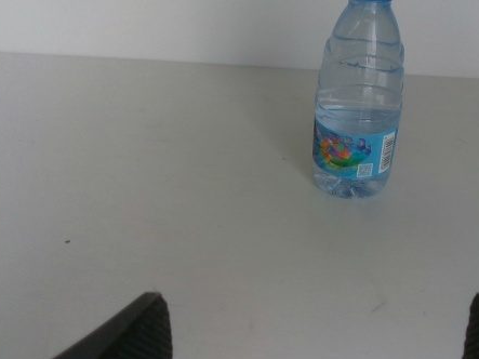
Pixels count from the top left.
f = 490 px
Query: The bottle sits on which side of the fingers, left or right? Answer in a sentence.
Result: That's right.
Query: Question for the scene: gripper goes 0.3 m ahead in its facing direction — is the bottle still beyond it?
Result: Nope.
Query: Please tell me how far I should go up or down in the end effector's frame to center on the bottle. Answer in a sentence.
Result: You need 0.016 m up.
